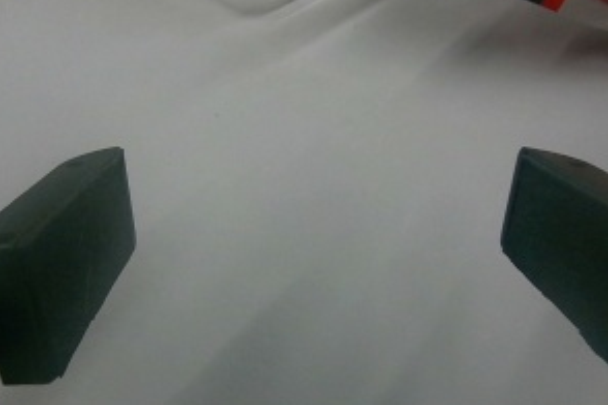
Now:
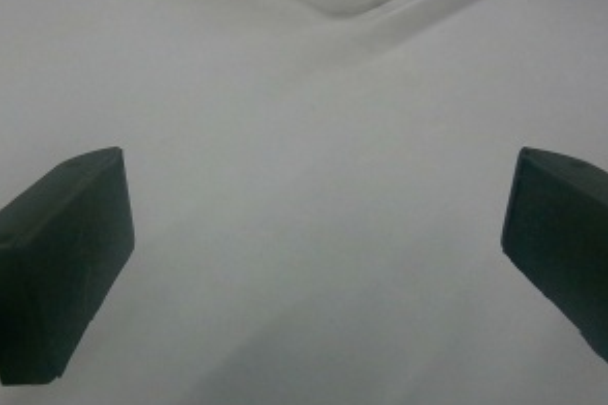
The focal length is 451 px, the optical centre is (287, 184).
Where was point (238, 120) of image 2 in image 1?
[141, 132]
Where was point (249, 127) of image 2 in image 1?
[152, 138]
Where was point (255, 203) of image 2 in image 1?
[155, 221]
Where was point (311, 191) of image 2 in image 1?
[214, 203]
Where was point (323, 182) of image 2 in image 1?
[227, 194]
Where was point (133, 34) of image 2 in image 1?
[30, 41]
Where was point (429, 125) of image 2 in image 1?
[336, 125]
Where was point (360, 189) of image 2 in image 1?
[265, 198]
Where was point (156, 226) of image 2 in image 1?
hidden
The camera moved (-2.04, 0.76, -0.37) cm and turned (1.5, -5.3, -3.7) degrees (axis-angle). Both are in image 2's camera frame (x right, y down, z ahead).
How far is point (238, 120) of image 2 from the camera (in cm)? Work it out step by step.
Same point in image 1: (141, 132)
Lens distortion: small
Corrected for the turn = (141, 132) rotated by (-1.5, 5.3, 3.7) degrees = (189, 137)
Disparity in x = 189 - 238 = -49 px
Pixels from centre = 189 - 287 = -98 px
Depth = (focal length * move right - pixels from centre * move ahead) / disparity = (451 * (-2.04) - (-98) * (-0.37)) / (-49) = (-920.04 - 36.26) / (-49) = -956.3 / (-49) = 19.5 cm
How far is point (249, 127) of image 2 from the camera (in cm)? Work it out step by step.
Same point in image 1: (152, 138)
Lens distortion: small
Corrected for the turn = (152, 138) rotated by (-1.5, 5.3, 3.7) degrees = (199, 144)
Disparity in x = 199 - 249 = -50 px
Pixels from centre = 199 - 287 = -88 px
Depth = (focal length * move right - pixels from centre * move ahead) / disparity = (451 * (-2.04) - (-88) * (-0.37)) / (-50) = (-920.04 - 32.56) / (-50) = -952.6 / (-50) = 19.1 cm
